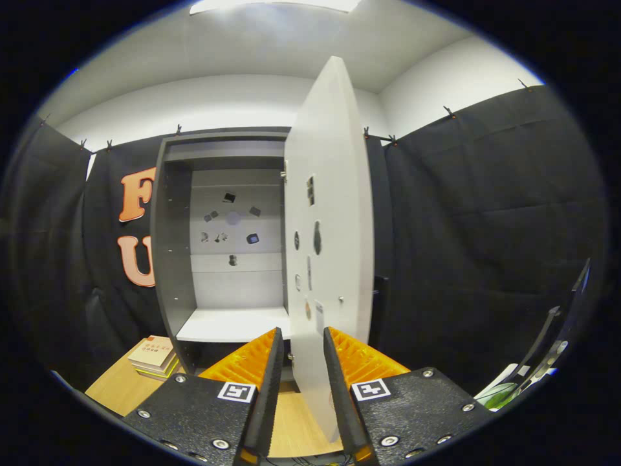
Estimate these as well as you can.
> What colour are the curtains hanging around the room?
Black
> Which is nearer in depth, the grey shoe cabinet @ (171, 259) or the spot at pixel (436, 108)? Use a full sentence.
Looking at the grey shoe cabinet @ (171, 259) and the spot at pixel (436, 108), the camera sits closer to the grey shoe cabinet @ (171, 259).
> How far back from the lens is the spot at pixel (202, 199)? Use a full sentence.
The distance from the camera to the spot at pixel (202, 199) is 0.715 meters.
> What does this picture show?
A fisheye view of a robot gripper in front of an open cabinet with a white door, surrounded by dark curtains.
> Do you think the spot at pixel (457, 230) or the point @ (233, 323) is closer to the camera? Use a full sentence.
Of the spot at pixel (457, 230) and the point @ (233, 323), the shallower in depth is the point @ (233, 323).
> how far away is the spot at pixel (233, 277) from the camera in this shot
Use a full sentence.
From the viewpoint of this photo, the spot at pixel (233, 277) is 0.726 meters away.
